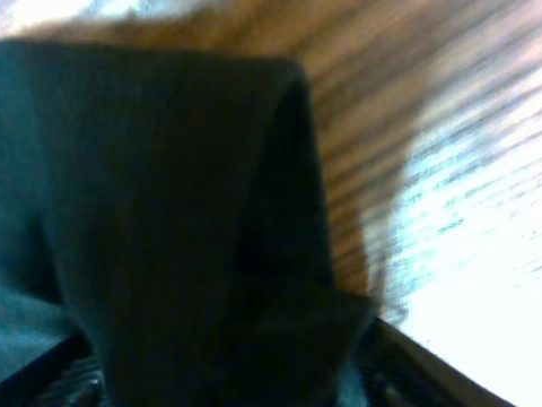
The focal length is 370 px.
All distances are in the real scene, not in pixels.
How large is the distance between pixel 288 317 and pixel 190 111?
0.050m

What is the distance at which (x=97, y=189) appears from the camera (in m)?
0.067

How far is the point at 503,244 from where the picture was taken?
8.5 cm

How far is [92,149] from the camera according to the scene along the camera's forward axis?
2.53 inches

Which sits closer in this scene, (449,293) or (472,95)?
(472,95)

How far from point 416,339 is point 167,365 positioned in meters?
0.065

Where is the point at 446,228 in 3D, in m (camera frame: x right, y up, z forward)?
(0.037, -0.005, 0.082)

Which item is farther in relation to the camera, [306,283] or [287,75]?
[306,283]

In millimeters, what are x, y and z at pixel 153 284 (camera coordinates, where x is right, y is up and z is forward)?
(-25, -17, 75)

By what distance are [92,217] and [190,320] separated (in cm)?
3.1

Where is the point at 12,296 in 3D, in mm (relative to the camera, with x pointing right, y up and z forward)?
(-62, -22, 82)

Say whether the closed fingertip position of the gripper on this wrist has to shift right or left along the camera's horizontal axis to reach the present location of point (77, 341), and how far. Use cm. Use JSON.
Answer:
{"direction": "left", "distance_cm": 3.1}

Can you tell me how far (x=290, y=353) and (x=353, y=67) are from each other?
60 millimetres

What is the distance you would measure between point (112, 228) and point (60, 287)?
23 mm

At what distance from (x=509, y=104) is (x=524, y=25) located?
0.042ft

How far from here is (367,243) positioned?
83mm

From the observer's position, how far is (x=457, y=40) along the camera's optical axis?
0.061 metres

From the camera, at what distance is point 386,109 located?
67 millimetres

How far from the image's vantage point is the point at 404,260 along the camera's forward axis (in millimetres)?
86

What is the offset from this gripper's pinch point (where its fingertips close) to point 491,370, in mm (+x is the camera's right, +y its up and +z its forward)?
(71, -13, 15)

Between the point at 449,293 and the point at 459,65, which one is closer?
the point at 459,65

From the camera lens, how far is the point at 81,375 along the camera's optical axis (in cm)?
7.0

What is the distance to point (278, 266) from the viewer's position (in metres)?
0.084

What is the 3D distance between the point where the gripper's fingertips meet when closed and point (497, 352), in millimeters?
71
